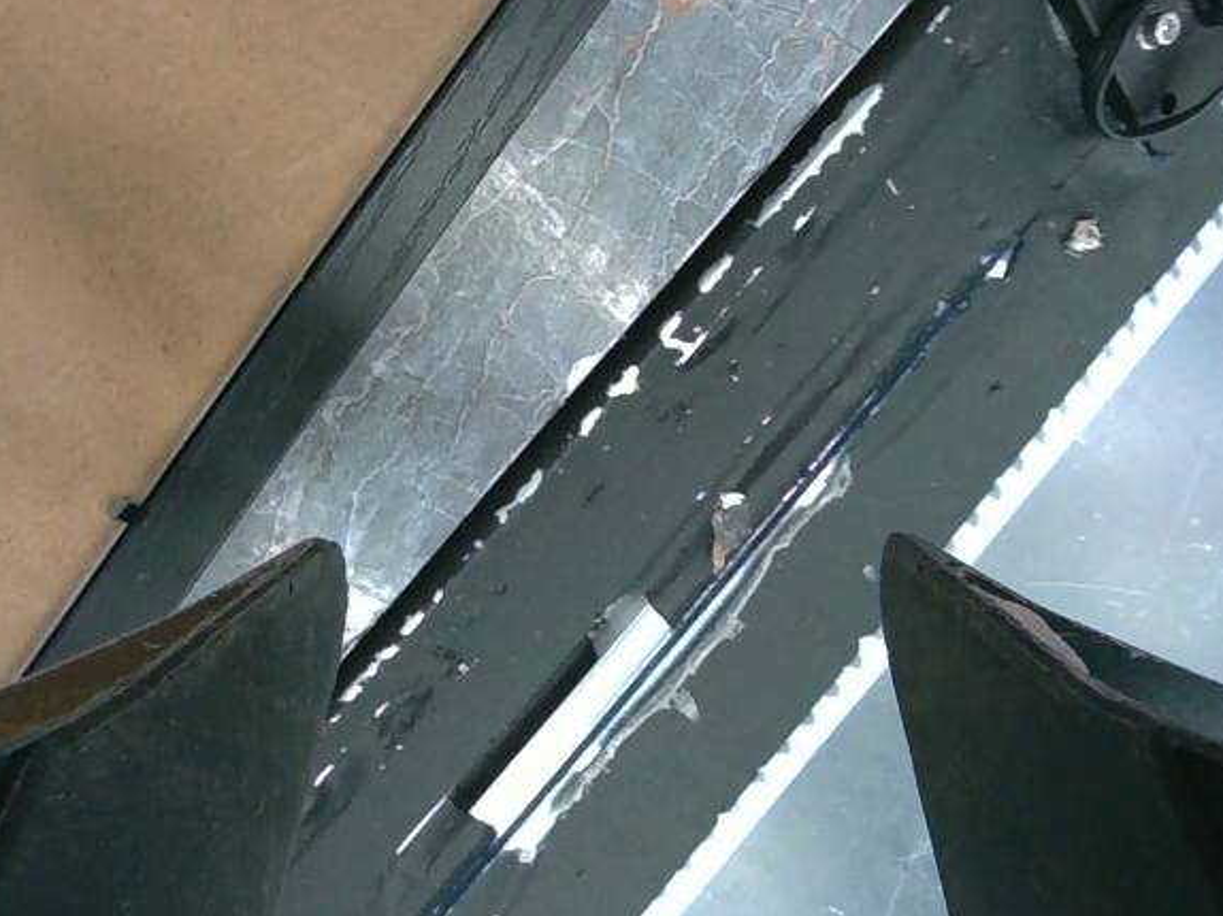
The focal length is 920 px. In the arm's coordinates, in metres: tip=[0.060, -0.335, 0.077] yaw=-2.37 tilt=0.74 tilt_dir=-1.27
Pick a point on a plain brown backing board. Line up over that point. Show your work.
Plain brown backing board: pixel (52, 133)
Where the gripper would land: (497, 461)
Gap right in the image ≈ -0.079 m
Gap up in the image ≈ 0.069 m
Image right, in the arm's axes = (cos(yaw), sin(yaw)) = (cos(-2.37), sin(-2.37)) = (-0.717, -0.697)
Image up, in the arm's axes = (-sin(yaw), cos(yaw)) = (0.697, -0.717)
Move = gap right · image right + gap up · image up = -0.079 · (-0.717, -0.697) + 0.069 · (0.697, -0.717) = (0.105, 0.006) m
Target = tip + move = (0.060, -0.335) + (0.105, 0.006) = (0.165, -0.329) m
Length of the move = √(0.105² + 0.006²) = 0.105 m
Lined up already (within 0.02 m)? 0.105 ≥ 0.02, so no
